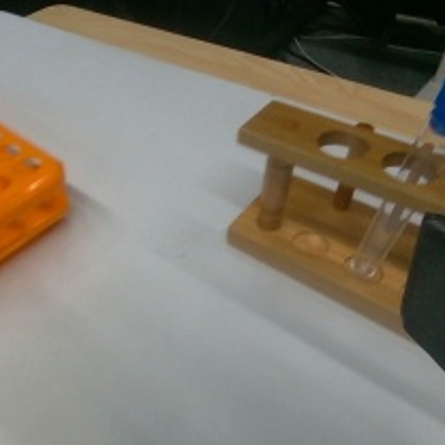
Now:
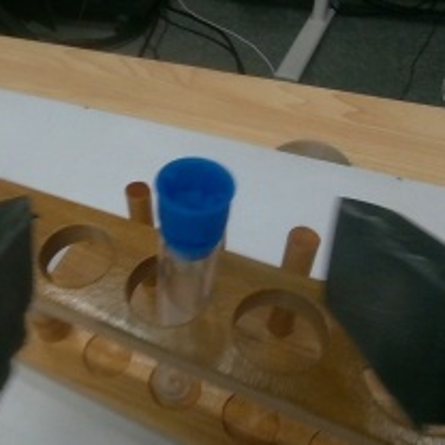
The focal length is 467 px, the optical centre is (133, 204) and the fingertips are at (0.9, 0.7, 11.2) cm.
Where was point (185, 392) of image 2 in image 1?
[372, 273]
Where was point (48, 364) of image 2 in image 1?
[264, 244]
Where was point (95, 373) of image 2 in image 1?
[302, 254]
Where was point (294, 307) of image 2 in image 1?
out of view
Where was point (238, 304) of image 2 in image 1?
out of view
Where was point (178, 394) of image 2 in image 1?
[368, 273]
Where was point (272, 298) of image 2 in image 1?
out of view
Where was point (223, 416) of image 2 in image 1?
[400, 292]
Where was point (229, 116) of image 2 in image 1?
[388, 123]
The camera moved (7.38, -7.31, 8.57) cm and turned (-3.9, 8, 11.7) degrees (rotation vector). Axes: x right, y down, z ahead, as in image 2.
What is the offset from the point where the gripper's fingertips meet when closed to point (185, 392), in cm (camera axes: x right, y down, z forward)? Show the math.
Match in image 1: (372, 273)
Lens distortion: small
Corrected for the turn = (372, 273) rotated by (3.9, -8, -11.7) degrees = (299, 198)
Shift in y = 198 − 392 = -194 px
Pixels from centre = 198 − 204 = -6 px
Depth = (focal length × move down − pixels from centre × move ahead) / shift = (467 × (-7.31) − (-6) × 8.57) / (-194) = (-3413.77 − (-51.42)) / (-194) = -3362.35 / (-194) = 17.3 cm
Right of the camera = (x − centre x) × depth / focal length = (185 − 133) × 17.3 / 467 = 1.9 cm
Down from the camera = (y − centre y) × depth / focal length = (392 − 204) × 17.3 / 467 = 7.0 cm
From the fingertips = (right, down, depth) − fingertips = (1.9, 7.0, 17.3) − (0.9, 0.7, 11.2) = (1.0, 6.3, 6.1) cm
Would the fingertips close on that exact spot? no
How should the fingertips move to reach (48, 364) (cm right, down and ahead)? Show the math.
Match in image 1: (264, 244)
Lens distortion: small
Corrected for the turn = (264, 244) rotated by (3.9, -8, -11.7) degrees = (198, 192)
Shift in y = 192 − 364 = -172 px
Pixels from centre = 192 − 204 = -12 px
Depth = (focal length × move down − pixels from centre × move ahead) / shift = (467 × (-7.31) − (-12) × 8.57) / (-172) = (-3413.77 − (-102.84)) / (-172) = -3310.93 / (-172) = 19.2 cm
Right of the camera = (x − centre x) × depth / focal length = (48 − 133) × 19.2 / 467 = -3.5 cm
Down from the camera = (y − centre y) × depth / focal length = (364 − 204) × 19.2 / 467 = 6.6 cm
From the fingertips = (right, down, depth) − fingertips = (-3.5, 6.6, 19.2) − (0.9, 0.7, 11.2) = (-4.4, 5.9, 8.0) cm
Would the fingertips close on that exact spot? no
